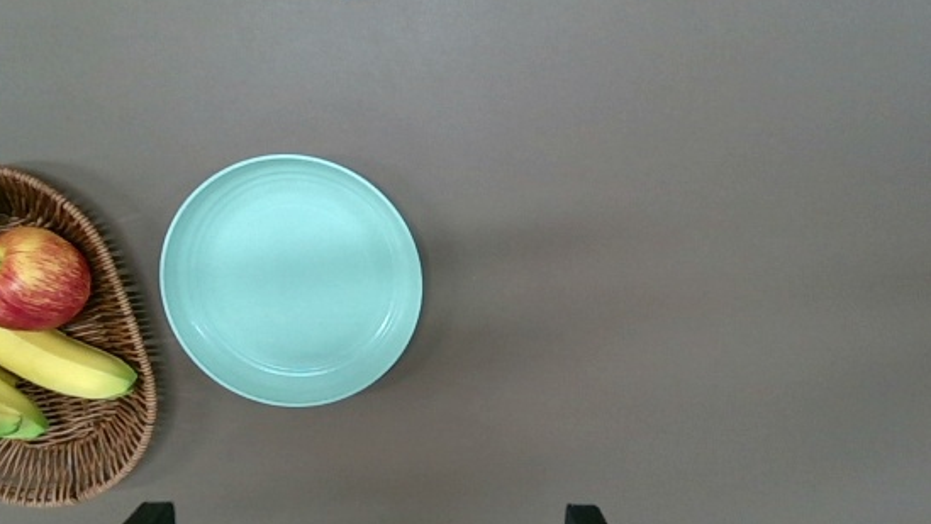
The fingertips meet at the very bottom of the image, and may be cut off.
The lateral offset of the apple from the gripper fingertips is 25 cm to the left.
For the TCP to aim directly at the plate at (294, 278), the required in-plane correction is 8 cm to the left and 2 cm up.
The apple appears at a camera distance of 45 cm.
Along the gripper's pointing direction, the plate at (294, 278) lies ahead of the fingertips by 36 cm.
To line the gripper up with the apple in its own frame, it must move 3 cm up.
